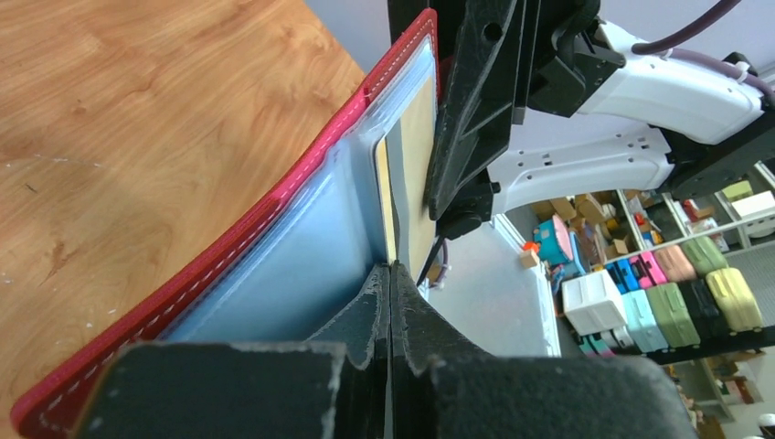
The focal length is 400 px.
Is the red cover at <44, 412> less than 5 inches from where the fingers end? Return a boolean. True
